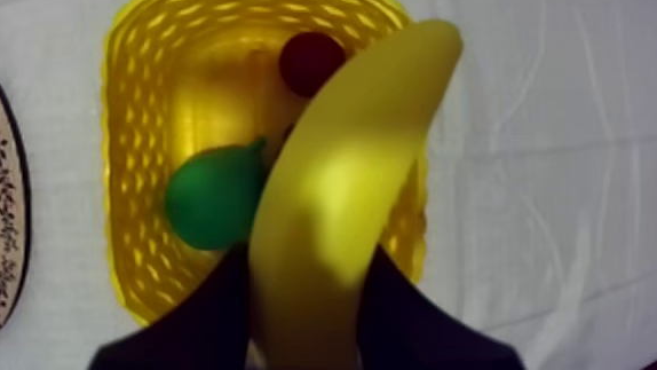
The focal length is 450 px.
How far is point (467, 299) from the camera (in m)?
0.36
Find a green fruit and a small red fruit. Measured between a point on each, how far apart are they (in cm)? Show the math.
Green fruit: at (212, 196), depth ≈ 26.4 cm
Small red fruit: at (309, 60), depth ≈ 29.6 cm
Difference across the image ≈ 10.7 cm
Depth difference = 29.6 − 26.4 = 3.2 cm
Straight-line distance = √(difference across the image² + depth difference²) = √(10.7² + 3.2²) = 11.2 cm
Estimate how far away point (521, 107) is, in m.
0.36
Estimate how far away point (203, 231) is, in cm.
25.8
